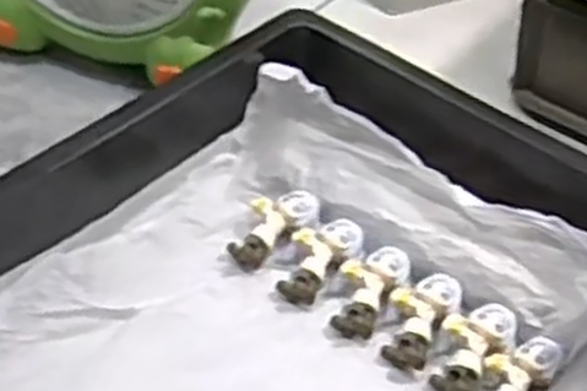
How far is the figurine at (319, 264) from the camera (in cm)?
57.5
